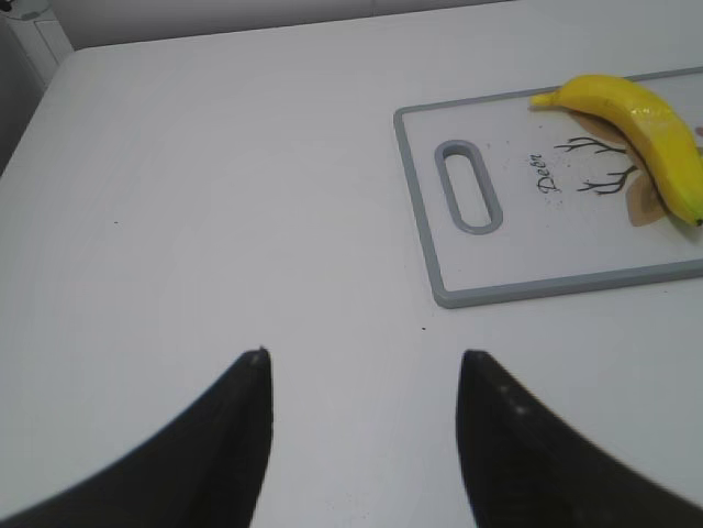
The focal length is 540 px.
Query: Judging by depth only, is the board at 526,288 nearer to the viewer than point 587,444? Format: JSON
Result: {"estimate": false}
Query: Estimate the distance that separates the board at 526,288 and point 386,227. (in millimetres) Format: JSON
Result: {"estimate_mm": 122}
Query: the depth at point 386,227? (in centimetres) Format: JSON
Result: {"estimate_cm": 44.3}
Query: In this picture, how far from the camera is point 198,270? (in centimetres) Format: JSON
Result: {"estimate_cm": 43.3}
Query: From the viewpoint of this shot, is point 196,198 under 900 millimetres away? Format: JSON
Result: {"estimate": true}
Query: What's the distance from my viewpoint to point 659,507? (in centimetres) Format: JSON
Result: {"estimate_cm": 6.5}
